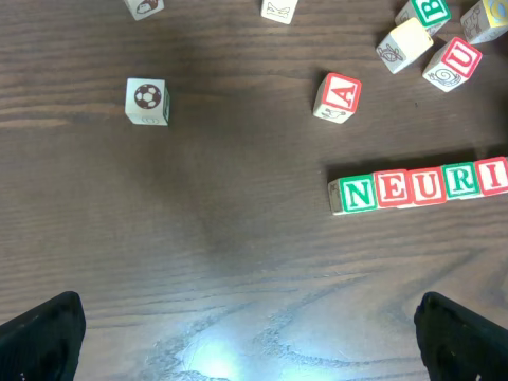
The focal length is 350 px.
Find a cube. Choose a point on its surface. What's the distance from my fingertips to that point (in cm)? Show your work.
Where the fingertips would meet: pixel (244, 312), depth ≈ 9.5 cm
Cube: pixel (407, 41), depth ≈ 29.4 cm
Forward = object depth − fingertip depth = 29.4 − 9.5 = 19.9 cm
Right of the fingertips ≈ 13.9 cm
Down from the fingertips ≈ -16.2 cm
Straight-line distance = √(forward² + right² + down²) = √(19.9² + 13.9² + (-16.2)²) = 29.2 cm
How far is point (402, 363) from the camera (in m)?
0.295
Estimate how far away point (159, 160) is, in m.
0.299
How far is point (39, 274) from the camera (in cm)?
28.1
